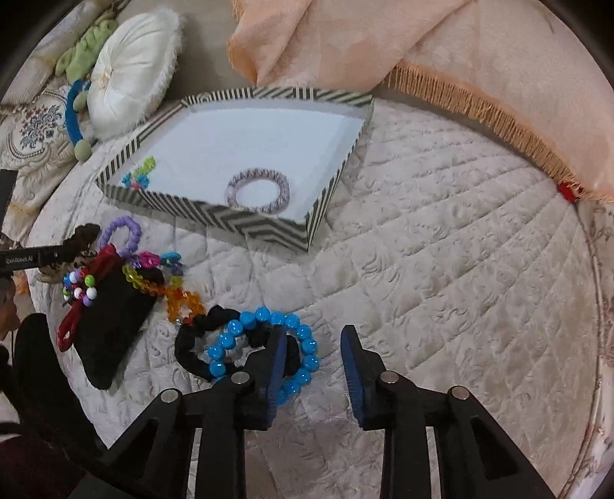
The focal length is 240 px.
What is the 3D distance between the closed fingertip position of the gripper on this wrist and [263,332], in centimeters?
2.9

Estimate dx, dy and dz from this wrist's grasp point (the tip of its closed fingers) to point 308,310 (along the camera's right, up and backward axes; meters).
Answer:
(-0.001, 0.012, -0.023)

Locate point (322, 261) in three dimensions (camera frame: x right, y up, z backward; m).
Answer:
(0.010, 0.008, -0.169)

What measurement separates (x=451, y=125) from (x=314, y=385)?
0.386 meters

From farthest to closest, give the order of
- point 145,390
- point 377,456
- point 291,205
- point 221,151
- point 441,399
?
1. point 221,151
2. point 291,205
3. point 145,390
4. point 377,456
5. point 441,399

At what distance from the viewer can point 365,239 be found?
17.6cm

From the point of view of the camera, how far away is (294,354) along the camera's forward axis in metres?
0.126

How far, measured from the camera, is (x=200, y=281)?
0.168 m

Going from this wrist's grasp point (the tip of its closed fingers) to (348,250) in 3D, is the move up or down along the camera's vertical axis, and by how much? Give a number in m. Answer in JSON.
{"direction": "up", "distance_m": 0.052}

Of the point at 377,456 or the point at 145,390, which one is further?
the point at 145,390

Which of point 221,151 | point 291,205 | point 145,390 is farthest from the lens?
point 221,151

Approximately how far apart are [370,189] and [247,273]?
0.130 m

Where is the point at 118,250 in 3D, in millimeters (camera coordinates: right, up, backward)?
(-202, 24, -192)

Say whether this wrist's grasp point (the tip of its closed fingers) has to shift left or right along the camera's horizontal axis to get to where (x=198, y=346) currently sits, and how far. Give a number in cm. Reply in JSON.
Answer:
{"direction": "left", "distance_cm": 7.5}

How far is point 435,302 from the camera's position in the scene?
148 millimetres

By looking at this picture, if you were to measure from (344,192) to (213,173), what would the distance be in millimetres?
140

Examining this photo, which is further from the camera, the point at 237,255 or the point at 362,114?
the point at 362,114

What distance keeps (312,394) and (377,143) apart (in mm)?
257

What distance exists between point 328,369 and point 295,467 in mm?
66

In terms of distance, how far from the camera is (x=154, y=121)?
266 mm

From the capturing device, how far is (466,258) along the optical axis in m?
0.162

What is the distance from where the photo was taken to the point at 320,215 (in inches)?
6.51

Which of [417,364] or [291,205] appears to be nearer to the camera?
[417,364]

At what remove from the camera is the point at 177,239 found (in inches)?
7.48

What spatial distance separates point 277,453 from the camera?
0.108 metres

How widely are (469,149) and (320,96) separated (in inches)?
8.38

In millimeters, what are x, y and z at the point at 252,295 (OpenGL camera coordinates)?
(-39, -16, -159)
